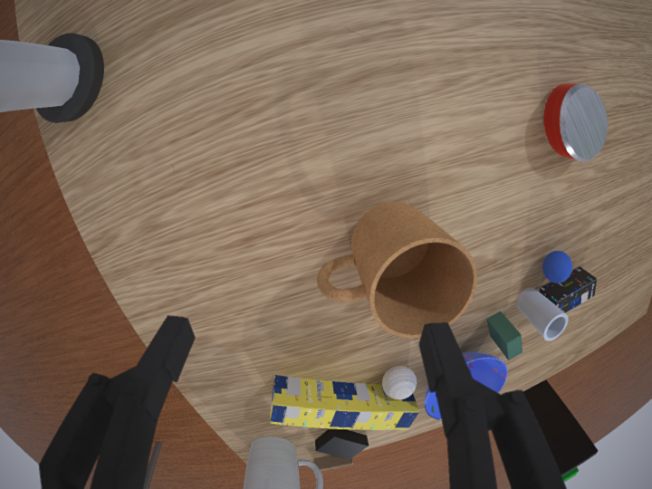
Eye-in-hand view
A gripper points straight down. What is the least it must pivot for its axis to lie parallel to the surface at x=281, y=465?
3 deg

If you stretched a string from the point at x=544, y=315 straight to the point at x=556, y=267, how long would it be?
0.058 m

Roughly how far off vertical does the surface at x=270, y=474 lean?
2 deg

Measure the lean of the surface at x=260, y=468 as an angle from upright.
3 deg

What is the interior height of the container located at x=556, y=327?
0.063 m

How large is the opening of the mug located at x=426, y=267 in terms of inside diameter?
0.078 m

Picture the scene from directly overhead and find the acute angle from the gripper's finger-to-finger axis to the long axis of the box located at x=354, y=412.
12 deg

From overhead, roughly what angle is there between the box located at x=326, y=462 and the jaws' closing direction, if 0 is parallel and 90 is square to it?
16 deg

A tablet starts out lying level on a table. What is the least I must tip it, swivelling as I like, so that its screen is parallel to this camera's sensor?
23 deg

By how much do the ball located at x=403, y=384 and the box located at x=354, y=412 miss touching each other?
0.005 m

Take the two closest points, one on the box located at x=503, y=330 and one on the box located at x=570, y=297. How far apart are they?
0.062 m

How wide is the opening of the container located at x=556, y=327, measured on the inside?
0.030 m

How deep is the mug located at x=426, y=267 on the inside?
0.093 m

